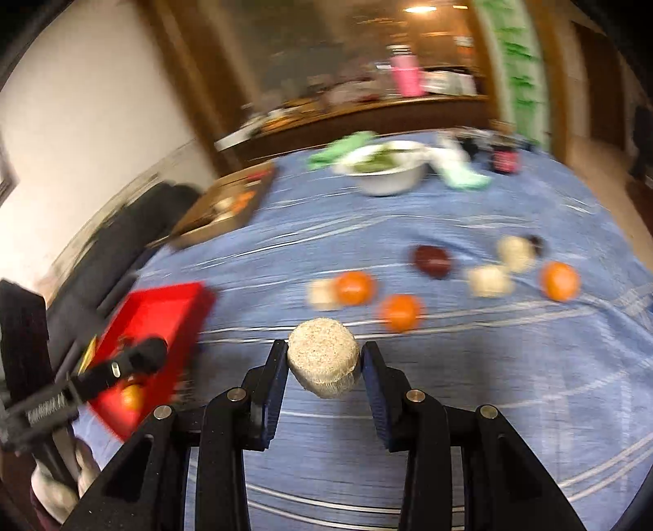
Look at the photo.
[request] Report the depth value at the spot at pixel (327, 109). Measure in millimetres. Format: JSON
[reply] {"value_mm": 808}
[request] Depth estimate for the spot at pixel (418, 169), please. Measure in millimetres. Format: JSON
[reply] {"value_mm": 335}
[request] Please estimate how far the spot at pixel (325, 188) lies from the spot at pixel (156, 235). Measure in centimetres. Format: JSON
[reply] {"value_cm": 110.6}
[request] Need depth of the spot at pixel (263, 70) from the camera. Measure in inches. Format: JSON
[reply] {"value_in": 34.3}
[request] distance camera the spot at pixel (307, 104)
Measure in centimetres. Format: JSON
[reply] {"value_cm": 86.7}
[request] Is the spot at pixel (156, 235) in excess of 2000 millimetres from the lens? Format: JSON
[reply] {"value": false}
